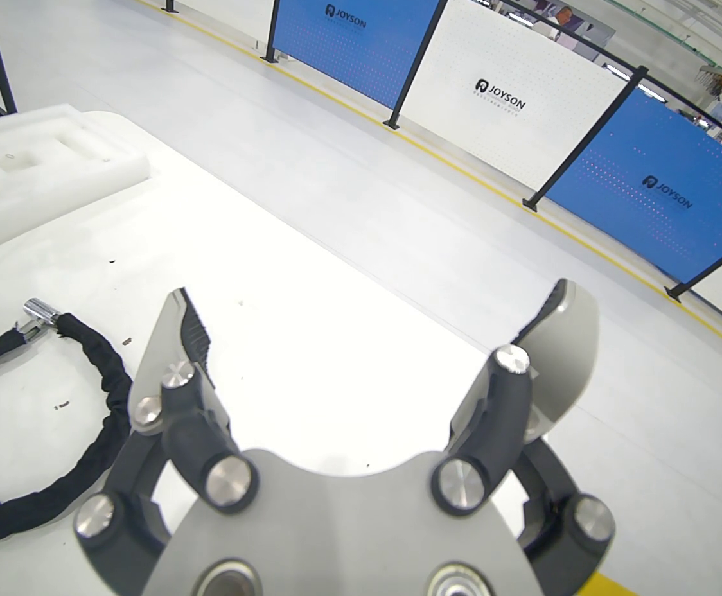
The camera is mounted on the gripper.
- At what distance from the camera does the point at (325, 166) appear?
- I'd estimate 181.3 centimeters.
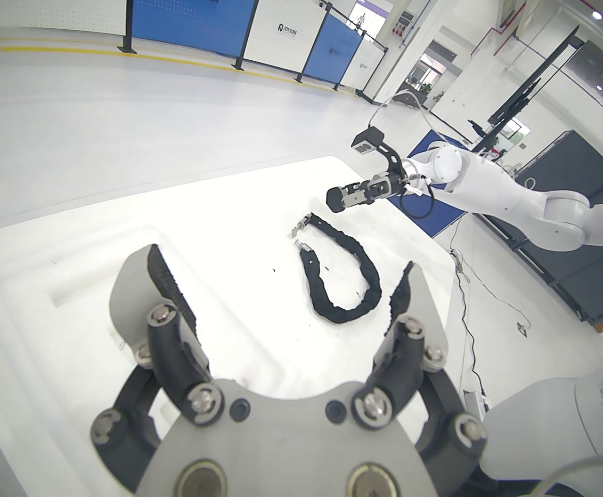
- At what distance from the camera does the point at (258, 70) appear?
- I'd estimate 329.1 centimeters.
